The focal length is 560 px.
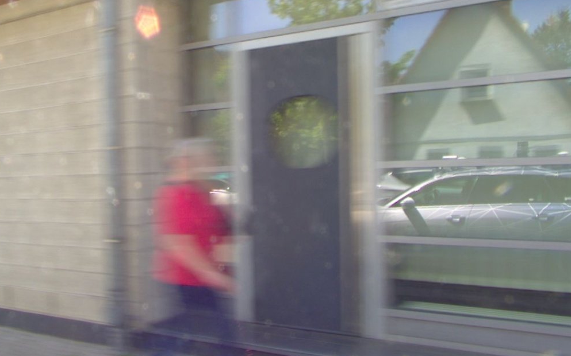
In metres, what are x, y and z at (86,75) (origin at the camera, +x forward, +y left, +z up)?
(4.58, 1.67, 0.84)

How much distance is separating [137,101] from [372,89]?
1813mm

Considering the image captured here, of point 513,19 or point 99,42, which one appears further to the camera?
point 99,42

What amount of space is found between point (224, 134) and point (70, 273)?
182 cm

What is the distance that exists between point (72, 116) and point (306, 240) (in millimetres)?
2232

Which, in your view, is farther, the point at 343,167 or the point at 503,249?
the point at 343,167

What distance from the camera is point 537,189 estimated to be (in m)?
4.11

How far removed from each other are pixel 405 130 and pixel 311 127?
0.75m

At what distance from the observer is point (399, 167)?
4218 millimetres

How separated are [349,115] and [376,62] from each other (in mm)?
413

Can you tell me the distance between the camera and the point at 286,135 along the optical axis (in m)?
4.82

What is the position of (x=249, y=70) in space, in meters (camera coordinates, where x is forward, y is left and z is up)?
(4.64, 0.30, 0.84)

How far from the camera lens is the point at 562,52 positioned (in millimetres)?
4071

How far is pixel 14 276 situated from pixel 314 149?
9.89 ft

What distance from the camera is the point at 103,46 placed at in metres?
4.49

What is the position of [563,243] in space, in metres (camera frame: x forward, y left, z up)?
(4.08, -1.81, -0.42)

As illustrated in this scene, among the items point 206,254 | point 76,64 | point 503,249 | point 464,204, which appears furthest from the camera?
point 76,64

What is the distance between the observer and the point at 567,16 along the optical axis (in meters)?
4.09

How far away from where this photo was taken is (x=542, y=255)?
415 centimetres

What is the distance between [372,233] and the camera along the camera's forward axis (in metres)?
4.30

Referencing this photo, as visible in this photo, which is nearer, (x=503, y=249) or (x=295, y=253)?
(x=503, y=249)

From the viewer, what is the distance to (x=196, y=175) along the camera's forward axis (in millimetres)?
3331

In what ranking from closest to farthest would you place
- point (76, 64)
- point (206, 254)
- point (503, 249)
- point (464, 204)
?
point (206, 254) < point (503, 249) < point (464, 204) < point (76, 64)
